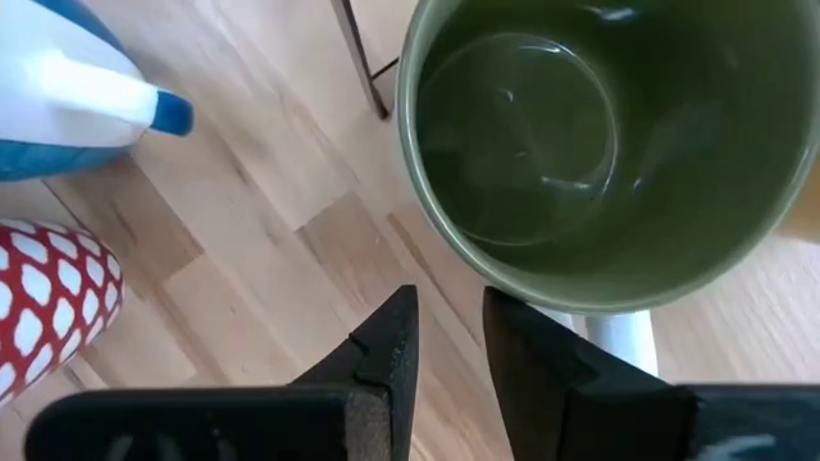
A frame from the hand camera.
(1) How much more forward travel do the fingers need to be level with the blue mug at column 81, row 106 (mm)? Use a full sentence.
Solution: Only counting the approach direction, the blue mug at column 81, row 106 is forward of the fingertip plane by 45 mm.
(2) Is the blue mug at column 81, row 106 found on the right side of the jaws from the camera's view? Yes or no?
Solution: no
